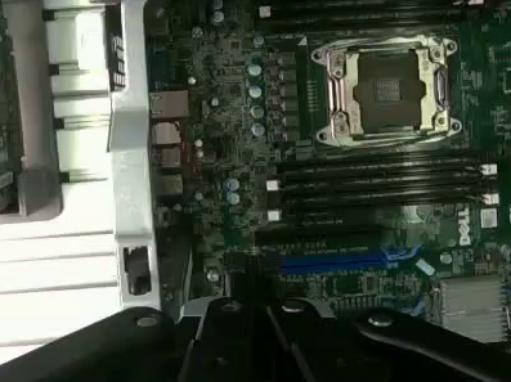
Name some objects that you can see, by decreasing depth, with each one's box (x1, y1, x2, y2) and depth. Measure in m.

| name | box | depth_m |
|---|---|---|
| black RAM slot | [282, 171, 484, 202] | 0.355 |
| black RAM slot | [281, 158, 480, 184] | 0.355 |
| black RAM slot | [278, 149, 489, 172] | 0.354 |
| blue plastic part | [281, 244, 421, 275] | 0.352 |
| black RAM slot | [260, 10, 465, 33] | 0.352 |
| black RAM slot | [261, 5, 463, 23] | 0.352 |

